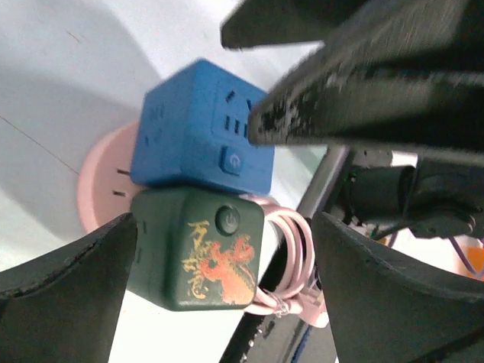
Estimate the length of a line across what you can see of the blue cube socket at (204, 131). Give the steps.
Physical size ≈ 6.0 cm
Opposite edges: (200, 184), (210, 62)
Apparent size = √((210 − 200)² + (184 − 62)²) = 122 px
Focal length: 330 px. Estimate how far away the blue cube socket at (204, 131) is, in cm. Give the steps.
Depth = focal length × physical size / apparent size = 330 × 6.0 / 122 = 16.2 cm
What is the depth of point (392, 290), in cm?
7.8
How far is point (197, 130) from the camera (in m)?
0.153
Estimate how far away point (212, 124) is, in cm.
15.9
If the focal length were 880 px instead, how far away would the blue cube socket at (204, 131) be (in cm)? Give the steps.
Depth = focal length × physical size / apparent size = 880 × 6.0 / 122 = 43.3 cm
